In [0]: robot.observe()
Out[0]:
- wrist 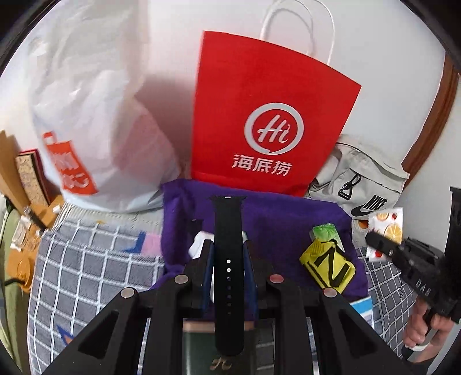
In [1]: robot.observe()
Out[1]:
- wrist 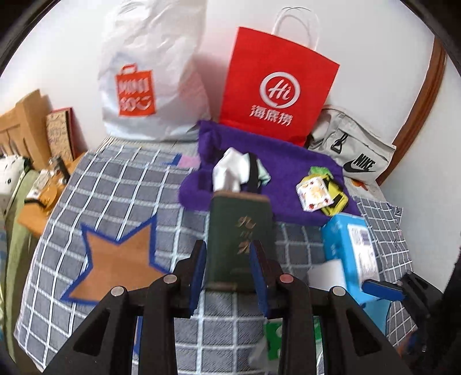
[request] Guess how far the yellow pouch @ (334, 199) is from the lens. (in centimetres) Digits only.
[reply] 32
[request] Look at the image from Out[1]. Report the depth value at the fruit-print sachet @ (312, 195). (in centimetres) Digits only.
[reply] 32
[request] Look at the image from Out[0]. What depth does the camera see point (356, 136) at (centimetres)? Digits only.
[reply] 35
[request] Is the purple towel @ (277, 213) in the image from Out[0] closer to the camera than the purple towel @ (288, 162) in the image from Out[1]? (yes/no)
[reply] Yes.
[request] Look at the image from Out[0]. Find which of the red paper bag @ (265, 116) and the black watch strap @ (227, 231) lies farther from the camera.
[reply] red paper bag
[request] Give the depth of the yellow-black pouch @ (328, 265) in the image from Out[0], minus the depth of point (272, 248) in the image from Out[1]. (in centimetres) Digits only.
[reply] 6
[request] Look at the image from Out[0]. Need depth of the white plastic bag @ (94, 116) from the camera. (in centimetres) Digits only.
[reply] 12
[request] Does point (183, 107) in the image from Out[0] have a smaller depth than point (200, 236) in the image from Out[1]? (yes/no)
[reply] No.
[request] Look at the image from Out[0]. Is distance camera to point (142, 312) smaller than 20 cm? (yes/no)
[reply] Yes.
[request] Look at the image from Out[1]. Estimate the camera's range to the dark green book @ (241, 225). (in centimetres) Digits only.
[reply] 20
